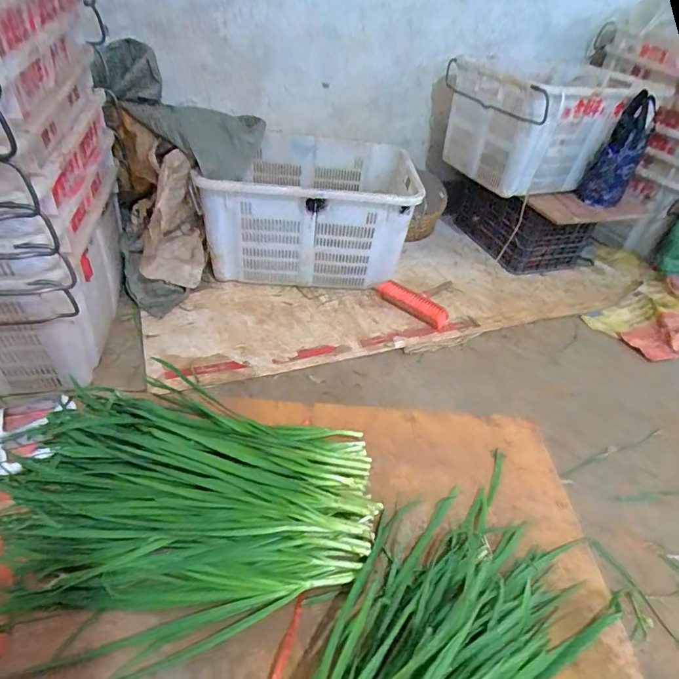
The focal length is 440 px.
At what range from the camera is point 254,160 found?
156.7 cm

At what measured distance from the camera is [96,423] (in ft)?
1.81

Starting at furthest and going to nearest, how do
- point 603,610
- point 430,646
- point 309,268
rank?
point 309,268, point 603,610, point 430,646

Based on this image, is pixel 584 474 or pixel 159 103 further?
pixel 159 103

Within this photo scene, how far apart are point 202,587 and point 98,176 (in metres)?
1.05

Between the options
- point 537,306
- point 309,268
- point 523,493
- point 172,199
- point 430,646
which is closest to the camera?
point 430,646

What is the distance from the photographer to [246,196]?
1257 millimetres

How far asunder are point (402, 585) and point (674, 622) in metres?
0.69

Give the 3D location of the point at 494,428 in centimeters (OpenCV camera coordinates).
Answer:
(23.4, 13.4, 67.0)

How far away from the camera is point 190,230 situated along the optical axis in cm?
145.6

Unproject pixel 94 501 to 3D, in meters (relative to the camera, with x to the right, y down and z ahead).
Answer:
(-0.274, 0.180, 0.496)

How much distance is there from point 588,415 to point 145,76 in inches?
60.59

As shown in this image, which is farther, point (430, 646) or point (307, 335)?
point (307, 335)

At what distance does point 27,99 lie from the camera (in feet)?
2.46

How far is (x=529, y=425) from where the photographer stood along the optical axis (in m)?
0.69

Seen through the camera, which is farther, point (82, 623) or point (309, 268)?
point (309, 268)

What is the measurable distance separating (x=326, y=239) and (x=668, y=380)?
1.12m

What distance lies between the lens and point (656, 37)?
181.1 centimetres

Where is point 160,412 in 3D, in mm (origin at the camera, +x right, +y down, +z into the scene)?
(-229, 94, 568)

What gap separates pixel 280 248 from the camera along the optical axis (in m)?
1.39

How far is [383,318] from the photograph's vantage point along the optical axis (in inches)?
55.13

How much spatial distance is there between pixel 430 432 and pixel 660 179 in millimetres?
1842

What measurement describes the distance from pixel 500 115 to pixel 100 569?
1.73 meters
